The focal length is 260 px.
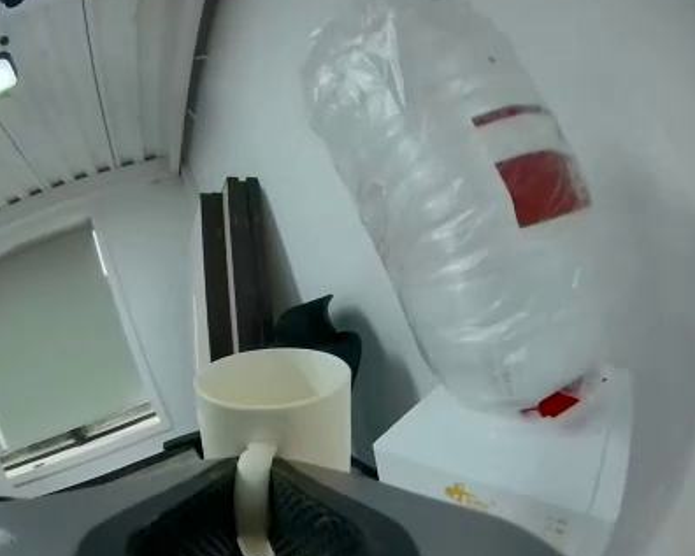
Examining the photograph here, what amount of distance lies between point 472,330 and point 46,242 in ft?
9.90

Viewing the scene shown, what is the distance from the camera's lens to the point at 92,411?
139.8cm

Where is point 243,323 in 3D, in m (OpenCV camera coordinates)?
(-0.442, 0.189, 1.065)

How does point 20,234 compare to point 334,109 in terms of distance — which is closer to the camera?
point 334,109

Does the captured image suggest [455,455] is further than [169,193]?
No

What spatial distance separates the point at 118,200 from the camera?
1.79 metres

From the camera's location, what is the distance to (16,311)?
1140 mm

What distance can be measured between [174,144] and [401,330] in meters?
2.22

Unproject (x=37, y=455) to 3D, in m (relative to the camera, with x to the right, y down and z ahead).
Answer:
(-2.669, 1.511, 0.938)

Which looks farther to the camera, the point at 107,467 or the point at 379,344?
the point at 107,467

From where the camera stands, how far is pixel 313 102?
351 mm

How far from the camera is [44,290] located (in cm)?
134.9

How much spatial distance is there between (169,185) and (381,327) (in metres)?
2.31

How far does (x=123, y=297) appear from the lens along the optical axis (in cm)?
168.2

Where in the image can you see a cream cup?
(274, 400)

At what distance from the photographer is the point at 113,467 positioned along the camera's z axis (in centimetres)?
131.5

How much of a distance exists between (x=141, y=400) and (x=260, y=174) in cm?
215.7

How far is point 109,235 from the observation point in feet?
5.57
